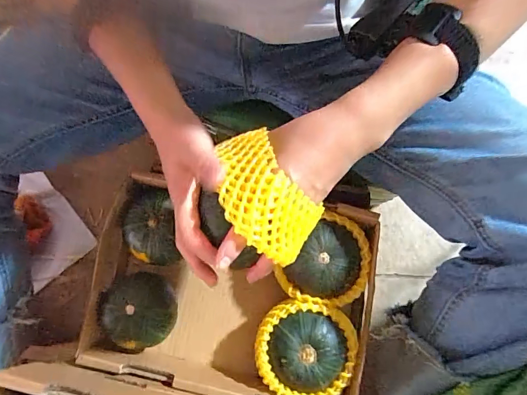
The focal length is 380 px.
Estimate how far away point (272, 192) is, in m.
0.294
